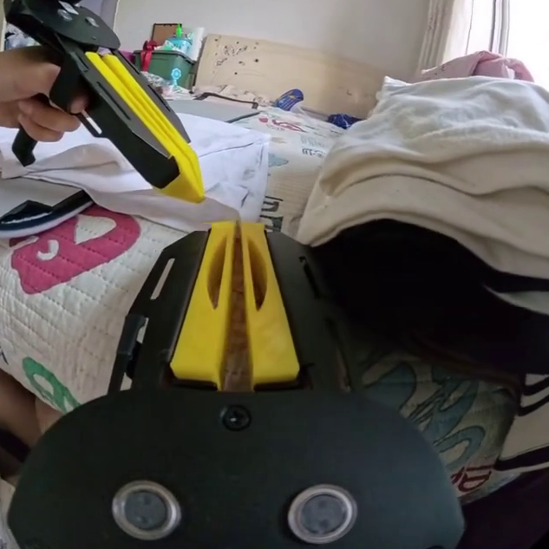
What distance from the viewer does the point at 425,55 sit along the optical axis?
1.80 meters

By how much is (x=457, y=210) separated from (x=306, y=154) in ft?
1.89

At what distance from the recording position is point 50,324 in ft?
0.52

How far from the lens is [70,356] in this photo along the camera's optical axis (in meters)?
0.16

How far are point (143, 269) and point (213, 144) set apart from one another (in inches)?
14.34

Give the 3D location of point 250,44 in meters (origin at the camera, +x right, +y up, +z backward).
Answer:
(-0.191, 2.747, -2.104)

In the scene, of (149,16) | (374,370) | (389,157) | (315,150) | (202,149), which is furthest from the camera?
(149,16)

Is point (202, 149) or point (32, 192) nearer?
point (32, 192)

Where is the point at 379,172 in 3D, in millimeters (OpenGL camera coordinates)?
(70, 62, -142)

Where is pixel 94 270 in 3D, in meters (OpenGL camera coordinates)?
(-0.161, -0.002, -0.184)

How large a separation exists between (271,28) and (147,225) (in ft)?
11.05

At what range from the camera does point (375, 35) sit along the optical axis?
193.0 centimetres

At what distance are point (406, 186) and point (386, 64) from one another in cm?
345.4

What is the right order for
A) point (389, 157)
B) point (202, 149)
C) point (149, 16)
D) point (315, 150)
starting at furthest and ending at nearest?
point (149, 16) > point (315, 150) > point (202, 149) > point (389, 157)

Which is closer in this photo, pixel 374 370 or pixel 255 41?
pixel 374 370

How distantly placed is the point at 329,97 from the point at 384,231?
3.15m

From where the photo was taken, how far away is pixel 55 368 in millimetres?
160

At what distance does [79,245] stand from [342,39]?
3.46m

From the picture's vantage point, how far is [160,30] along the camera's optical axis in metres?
1.90

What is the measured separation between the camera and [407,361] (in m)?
0.20

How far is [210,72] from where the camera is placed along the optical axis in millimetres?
2274

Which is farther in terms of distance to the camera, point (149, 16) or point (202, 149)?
point (149, 16)

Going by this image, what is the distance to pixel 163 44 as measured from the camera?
1.82m
